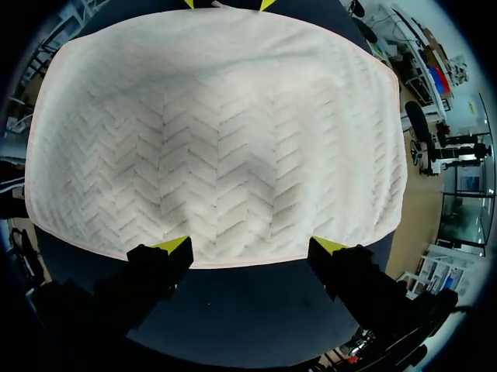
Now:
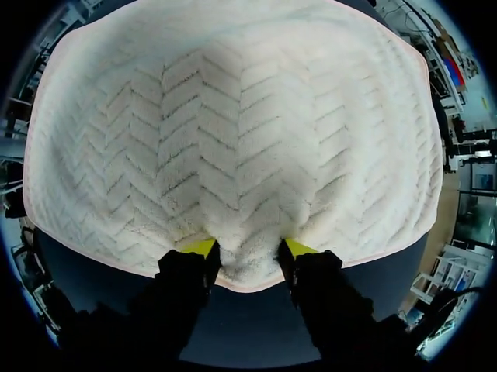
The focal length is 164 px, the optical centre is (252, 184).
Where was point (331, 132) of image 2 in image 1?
[288, 154]
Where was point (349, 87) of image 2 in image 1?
[307, 115]
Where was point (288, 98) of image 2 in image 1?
[255, 129]
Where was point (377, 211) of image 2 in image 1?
[329, 213]
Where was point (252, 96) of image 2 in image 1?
[228, 129]
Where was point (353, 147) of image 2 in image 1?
[306, 164]
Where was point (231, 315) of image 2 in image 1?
[215, 295]
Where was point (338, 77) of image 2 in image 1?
[299, 107]
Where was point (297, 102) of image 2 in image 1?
[261, 132]
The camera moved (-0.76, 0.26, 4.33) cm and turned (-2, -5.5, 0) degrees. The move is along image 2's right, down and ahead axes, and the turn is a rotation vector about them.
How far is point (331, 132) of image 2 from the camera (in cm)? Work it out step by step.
Same point in image 1: (288, 154)
Lens distortion: too large to triangulate
Depth ≈ 9.9 cm
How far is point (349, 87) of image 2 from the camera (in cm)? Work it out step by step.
Same point in image 1: (307, 115)
Lens distortion: too large to triangulate
Depth ≈ 9.8 cm
